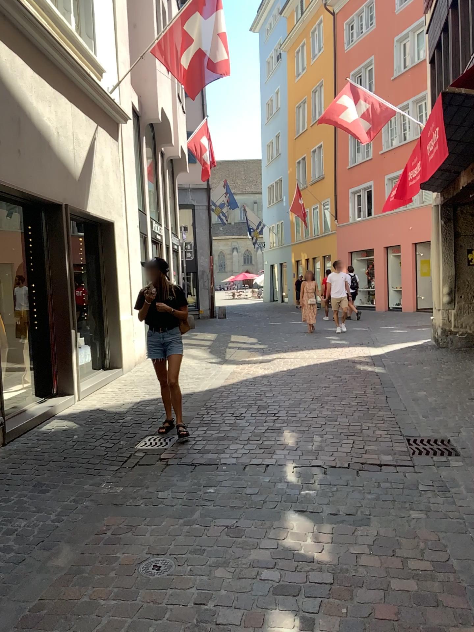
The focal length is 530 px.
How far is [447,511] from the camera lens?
3100mm

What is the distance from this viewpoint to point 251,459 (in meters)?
4.08

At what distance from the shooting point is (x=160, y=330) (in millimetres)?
4863

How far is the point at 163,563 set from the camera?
8.62 ft

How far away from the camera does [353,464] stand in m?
3.91

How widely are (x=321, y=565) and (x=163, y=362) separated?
269 centimetres

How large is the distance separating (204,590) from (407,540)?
3.61 ft

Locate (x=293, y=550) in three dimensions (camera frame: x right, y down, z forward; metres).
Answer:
(0.28, 1.20, 2.68)

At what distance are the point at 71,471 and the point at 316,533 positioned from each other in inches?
79.0

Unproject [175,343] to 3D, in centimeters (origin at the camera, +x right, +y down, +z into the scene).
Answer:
(-58, 27, 491)

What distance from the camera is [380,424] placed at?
4875 millimetres

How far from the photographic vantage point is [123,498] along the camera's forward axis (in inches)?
136

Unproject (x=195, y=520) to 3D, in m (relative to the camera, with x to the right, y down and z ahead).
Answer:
(-0.25, 1.21, 3.08)

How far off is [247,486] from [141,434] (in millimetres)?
1583

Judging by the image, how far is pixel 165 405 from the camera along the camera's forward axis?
486 centimetres

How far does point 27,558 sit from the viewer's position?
2.78 metres

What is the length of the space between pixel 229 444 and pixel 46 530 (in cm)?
174
